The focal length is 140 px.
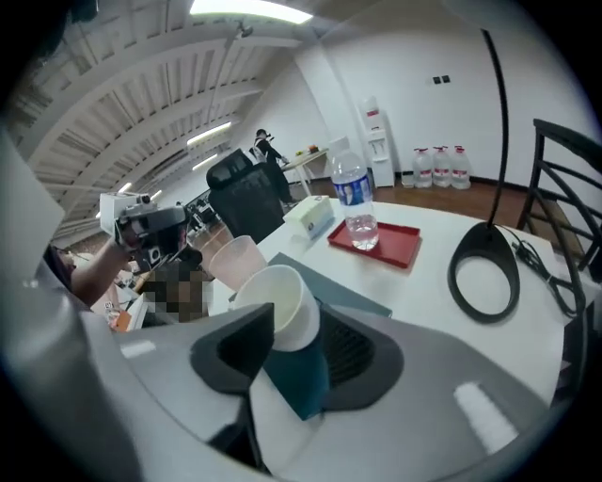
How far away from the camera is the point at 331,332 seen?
87 mm

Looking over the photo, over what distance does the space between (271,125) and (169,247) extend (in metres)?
3.92

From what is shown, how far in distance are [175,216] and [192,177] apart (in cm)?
518.2

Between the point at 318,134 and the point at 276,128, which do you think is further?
the point at 276,128

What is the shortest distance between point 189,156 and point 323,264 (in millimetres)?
5154

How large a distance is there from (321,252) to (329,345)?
0.28 meters

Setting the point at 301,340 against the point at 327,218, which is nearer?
the point at 301,340

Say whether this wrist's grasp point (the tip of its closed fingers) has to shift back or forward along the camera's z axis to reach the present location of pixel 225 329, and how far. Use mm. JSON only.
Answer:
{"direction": "back", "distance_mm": 45}

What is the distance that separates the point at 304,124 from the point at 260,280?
3325 mm

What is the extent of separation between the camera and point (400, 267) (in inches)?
9.15

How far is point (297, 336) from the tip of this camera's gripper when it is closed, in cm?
3.8

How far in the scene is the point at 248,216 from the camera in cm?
93.0

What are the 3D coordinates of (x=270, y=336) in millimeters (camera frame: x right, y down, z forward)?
(-21, 78, 94)

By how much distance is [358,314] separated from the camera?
8.3 cm

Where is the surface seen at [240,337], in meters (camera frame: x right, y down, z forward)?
(-0.031, 0.055, 0.063)

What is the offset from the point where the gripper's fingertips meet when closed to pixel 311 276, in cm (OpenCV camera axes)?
(2.9, 1.3, 11.7)

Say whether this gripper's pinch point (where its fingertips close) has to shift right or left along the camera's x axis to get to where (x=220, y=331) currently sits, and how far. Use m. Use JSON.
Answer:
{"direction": "left", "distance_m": 0.032}

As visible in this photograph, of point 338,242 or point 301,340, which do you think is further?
point 338,242

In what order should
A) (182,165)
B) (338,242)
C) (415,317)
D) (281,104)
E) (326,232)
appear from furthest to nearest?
(182,165) → (281,104) → (326,232) → (338,242) → (415,317)

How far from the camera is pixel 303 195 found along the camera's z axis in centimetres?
310.9

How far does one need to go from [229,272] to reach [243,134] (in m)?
5.13

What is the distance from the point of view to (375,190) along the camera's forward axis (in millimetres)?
2016

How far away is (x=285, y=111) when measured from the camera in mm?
2495

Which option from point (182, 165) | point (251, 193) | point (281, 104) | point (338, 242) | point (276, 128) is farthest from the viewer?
point (182, 165)

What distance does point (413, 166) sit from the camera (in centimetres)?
153.2

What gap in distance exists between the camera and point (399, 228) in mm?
287

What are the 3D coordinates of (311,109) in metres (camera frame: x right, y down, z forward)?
(0.257, -2.396, 2.170)
